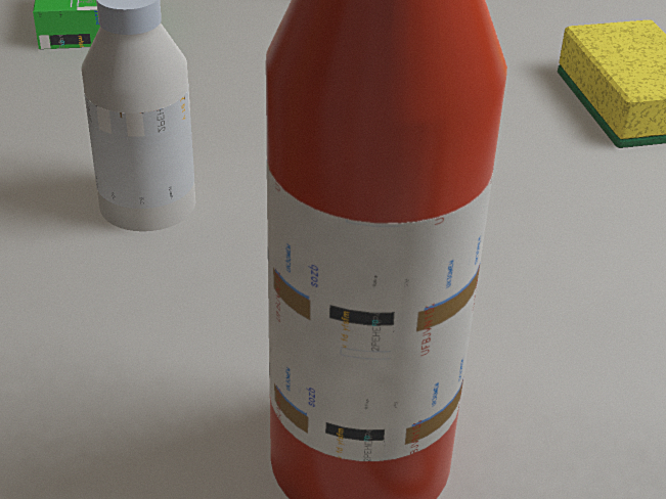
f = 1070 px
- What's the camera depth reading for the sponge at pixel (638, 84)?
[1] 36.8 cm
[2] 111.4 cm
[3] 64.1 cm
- 3
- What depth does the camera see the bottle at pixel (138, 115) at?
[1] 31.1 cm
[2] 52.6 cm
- 2
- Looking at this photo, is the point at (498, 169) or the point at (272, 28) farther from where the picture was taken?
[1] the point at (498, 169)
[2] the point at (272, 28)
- 2
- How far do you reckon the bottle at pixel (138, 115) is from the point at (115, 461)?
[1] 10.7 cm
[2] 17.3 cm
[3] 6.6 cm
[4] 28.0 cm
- 2
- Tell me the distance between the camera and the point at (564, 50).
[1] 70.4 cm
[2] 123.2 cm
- 1
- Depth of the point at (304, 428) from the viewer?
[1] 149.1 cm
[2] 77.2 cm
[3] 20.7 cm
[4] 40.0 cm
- 4
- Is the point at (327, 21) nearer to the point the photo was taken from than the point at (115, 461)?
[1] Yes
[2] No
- 1
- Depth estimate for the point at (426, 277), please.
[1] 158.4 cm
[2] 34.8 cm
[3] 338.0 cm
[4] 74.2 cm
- 2
